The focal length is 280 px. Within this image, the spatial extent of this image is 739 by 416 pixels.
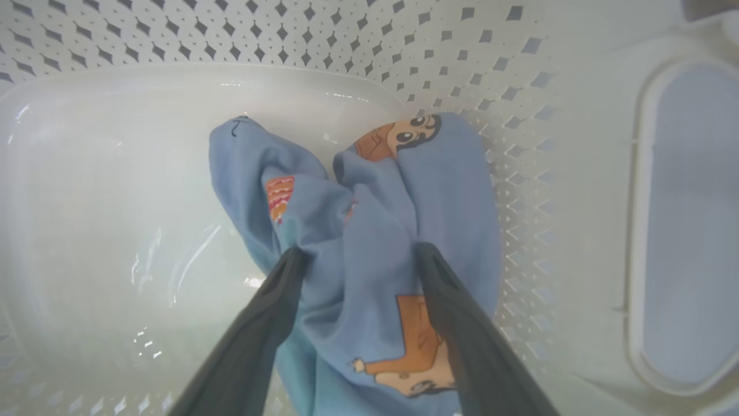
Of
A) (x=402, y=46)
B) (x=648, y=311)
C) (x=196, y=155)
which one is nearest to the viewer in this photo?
(x=648, y=311)

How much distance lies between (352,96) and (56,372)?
0.226 m

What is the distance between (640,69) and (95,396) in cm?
27.3

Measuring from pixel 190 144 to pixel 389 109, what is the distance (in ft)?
0.367

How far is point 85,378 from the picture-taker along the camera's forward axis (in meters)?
0.150

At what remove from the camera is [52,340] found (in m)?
0.148

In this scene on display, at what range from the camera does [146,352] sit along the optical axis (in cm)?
16.2

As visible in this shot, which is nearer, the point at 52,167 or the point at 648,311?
the point at 648,311

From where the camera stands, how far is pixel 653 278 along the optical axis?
79mm

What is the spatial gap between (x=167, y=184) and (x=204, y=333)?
92 mm

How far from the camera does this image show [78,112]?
0.139m

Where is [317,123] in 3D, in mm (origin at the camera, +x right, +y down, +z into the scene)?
(-29, -44, 164)

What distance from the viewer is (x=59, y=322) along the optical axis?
0.149 metres

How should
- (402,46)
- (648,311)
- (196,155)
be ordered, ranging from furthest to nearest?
(196,155)
(402,46)
(648,311)

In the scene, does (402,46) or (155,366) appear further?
(155,366)

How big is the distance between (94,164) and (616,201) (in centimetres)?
22.9

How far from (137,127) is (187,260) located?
0.078 m

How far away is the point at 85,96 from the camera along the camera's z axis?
0.450ft

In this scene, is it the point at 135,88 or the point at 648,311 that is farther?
the point at 135,88

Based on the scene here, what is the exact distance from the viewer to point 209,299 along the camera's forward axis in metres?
0.171

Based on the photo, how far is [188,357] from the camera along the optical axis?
0.550 ft

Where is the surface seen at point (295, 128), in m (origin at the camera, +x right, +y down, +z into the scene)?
(-0.041, -0.041, 0.163)

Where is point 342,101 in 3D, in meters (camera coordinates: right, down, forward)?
(-0.014, -0.056, 0.161)
